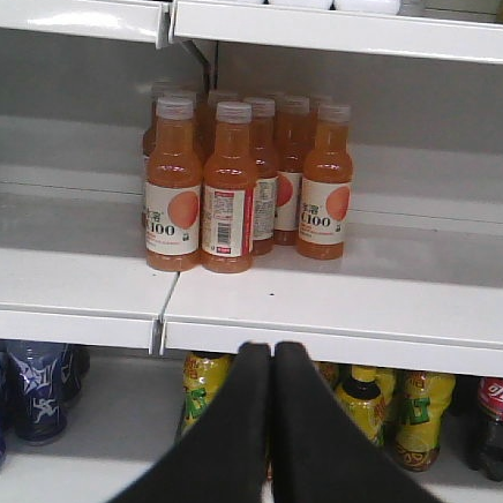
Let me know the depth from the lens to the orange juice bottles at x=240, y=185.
Around 647 millimetres.
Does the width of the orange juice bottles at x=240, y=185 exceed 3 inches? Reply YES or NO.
NO.
